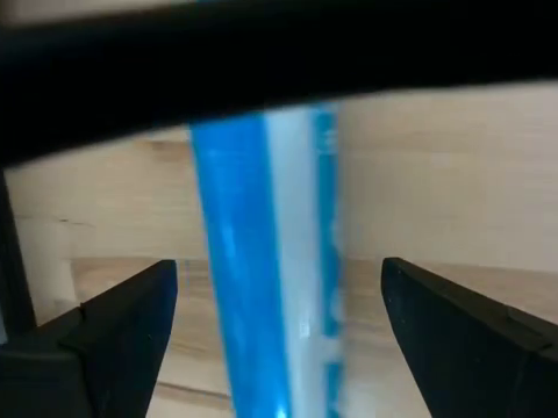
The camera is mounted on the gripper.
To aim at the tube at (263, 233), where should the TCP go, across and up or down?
0.5 cm to the left, 0.5 cm up

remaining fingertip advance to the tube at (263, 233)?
2.2 cm

